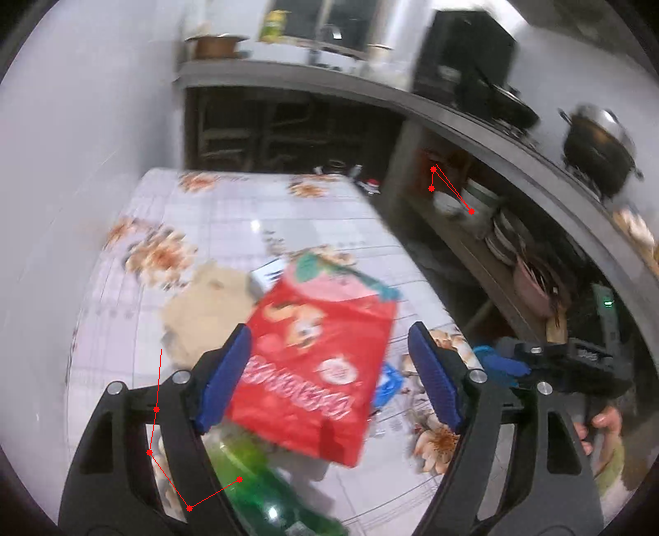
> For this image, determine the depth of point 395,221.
It's about 121.6 cm away.
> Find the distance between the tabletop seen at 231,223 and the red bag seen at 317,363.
Approximately 32.8 cm.
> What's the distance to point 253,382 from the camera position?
18.4 cm, roughly.
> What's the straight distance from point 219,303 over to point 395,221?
~110.3 cm
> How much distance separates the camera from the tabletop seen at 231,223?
I'd estimate 43.9 cm.
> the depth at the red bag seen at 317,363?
Roughly 21.3 cm from the viewpoint.
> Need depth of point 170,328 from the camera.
Looks like 20.4 cm.
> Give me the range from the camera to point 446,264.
Roughly 123.4 cm from the viewpoint.
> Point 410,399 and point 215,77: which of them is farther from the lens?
It would be point 215,77.
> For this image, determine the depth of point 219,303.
Point 219,303 sits about 22.8 cm away.
